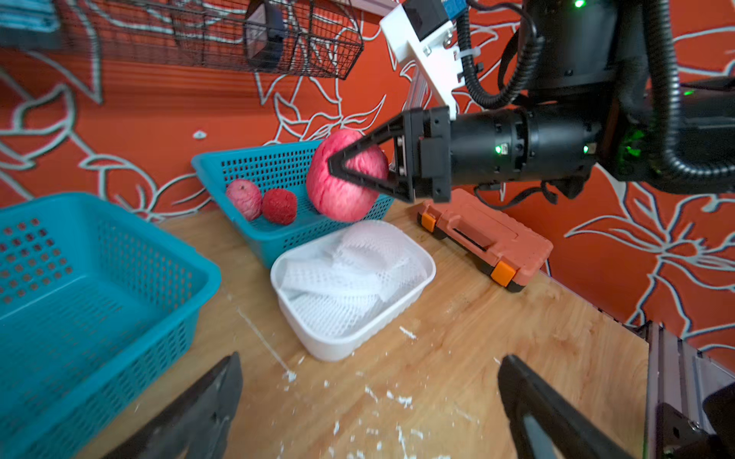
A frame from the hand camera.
Q1. How far does the hand need to go straight ahead to be even with the bare pink apple at [346, 199]?
(A) 74 millimeters
(B) 153 millimeters
A1. B

Q2. Could you tell me the side and height adjustment to line the gripper up with the bare pink apple at [346, 199]?
(A) 23 millimeters to the left; 0 millimeters up
(B) 23 millimeters to the right; 0 millimeters up
A2. A

Q3. How far is the white tray at [337, 349] from the end of the gripper fingers?
(A) 234 millimeters
(B) 1833 millimeters
(C) 923 millimeters
(D) 465 millimeters
A3. A

